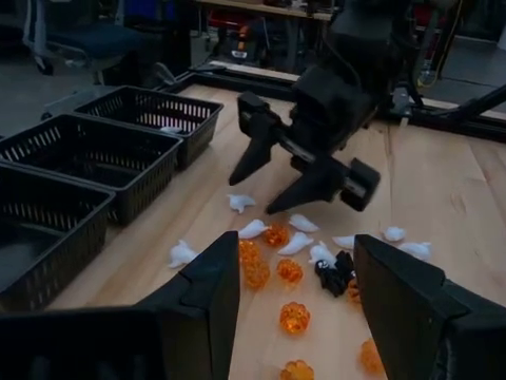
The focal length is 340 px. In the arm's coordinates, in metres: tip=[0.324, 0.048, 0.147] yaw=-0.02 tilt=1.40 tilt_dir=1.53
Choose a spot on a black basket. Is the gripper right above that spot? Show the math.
Black basket: at (25, 217)
Spot straight below the gripper: below the picture
Gap right in the picture ≈ -0.233 m
Gap up in the picture ≈ 0.170 m
Picture right, in the arm's axes = (cos(yaw), sin(yaw)) = (cos(-0.02), sin(-0.02)) = (1.000, -0.020)
Picture up, in the arm's axes = (-sin(yaw), cos(yaw)) = (0.020, 1.000)
Move = gap right · picture right + gap up · picture up = -0.233 · (1.000, -0.020) + 0.170 · (0.020, 1.000) = (-0.230, 0.175) m
New position = tip + move = (0.324, 0.048) + (-0.230, 0.175) = (0.094, 0.223) m
Distance to move = √((-0.230)² + 0.175²) = 0.289 m
Lined up (within 0.02 m)? 0.289 ≥ 0.02, so no
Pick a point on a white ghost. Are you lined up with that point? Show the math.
White ghost: at (299, 241)
Spot straight below the gripper: below the picture
Gap right in the picture ≈ 0.019 m
Gap up in the picture ≈ 0.168 m
Picture right, in the arm's axes = (cos(yaw), sin(yaw)) = (cos(-0.02), sin(-0.02)) = (1.000, -0.020)
Picture up, in the arm's axes = (-sin(yaw), cos(yaw)) = (0.020, 1.000)
Move = gap right · picture right + gap up · picture up = 0.019 · (1.000, -0.020) + 0.168 · (0.020, 1.000) = (0.022, 0.168) m
New position = tip + move = (0.324, 0.048) + (0.022, 0.168) = (0.346, 0.216) m
Distance to move = √(0.022² + 0.168²) = 0.169 m
Lined up (within 0.02 m)? 0.169 ≥ 0.02, so no
